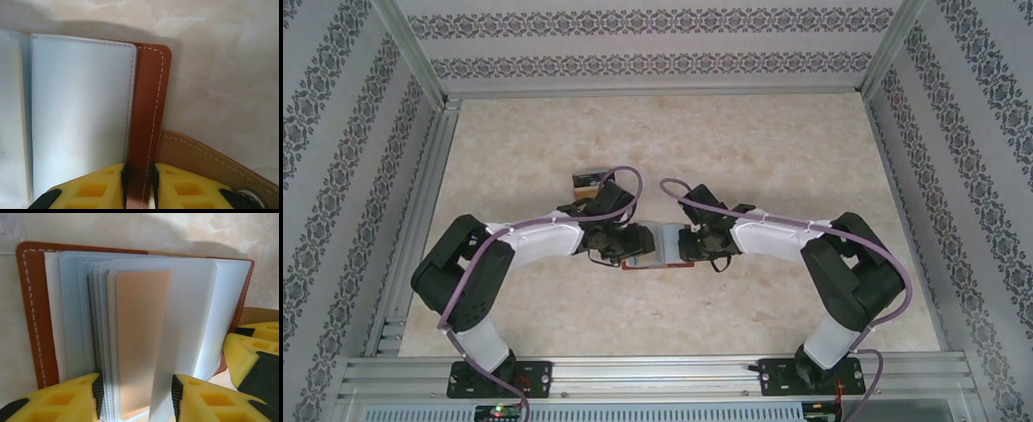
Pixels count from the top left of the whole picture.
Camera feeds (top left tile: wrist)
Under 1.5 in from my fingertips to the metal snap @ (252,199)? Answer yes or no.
no

